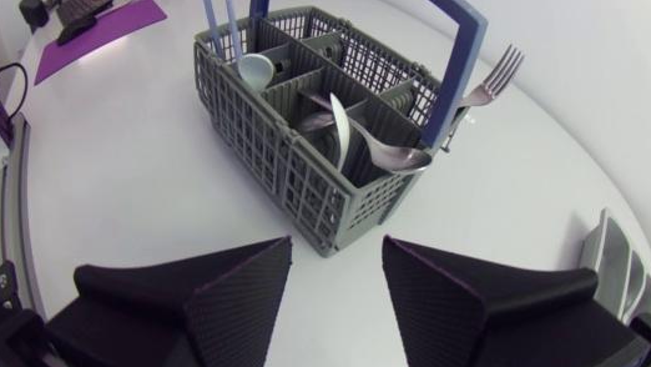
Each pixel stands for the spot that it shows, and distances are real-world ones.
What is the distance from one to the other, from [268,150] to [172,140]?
6.81 inches

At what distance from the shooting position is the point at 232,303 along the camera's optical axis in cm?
6.1

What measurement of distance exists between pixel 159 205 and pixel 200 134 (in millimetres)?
100

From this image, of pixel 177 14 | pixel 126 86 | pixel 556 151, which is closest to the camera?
pixel 126 86

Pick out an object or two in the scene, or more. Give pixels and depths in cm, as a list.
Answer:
- fork [487,81]: 20.3 cm
- grey cutlery basket [270,157]: 20.5 cm

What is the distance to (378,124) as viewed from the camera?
0.681 ft

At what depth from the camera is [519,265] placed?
0.264m

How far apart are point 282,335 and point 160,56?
45.7cm

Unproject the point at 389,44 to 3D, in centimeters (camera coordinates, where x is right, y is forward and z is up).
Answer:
(12.5, 50.3, 27.5)

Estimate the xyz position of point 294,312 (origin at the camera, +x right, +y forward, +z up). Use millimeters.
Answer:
(-26, 217, -107)

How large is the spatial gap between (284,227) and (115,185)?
19.9 centimetres

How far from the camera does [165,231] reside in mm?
237

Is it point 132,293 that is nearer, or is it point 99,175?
point 132,293

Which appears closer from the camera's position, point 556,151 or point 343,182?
point 343,182

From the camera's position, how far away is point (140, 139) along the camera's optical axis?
29.1 cm

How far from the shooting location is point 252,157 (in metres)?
0.226

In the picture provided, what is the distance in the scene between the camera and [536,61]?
1.505 ft

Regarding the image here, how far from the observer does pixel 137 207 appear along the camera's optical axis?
0.801 feet
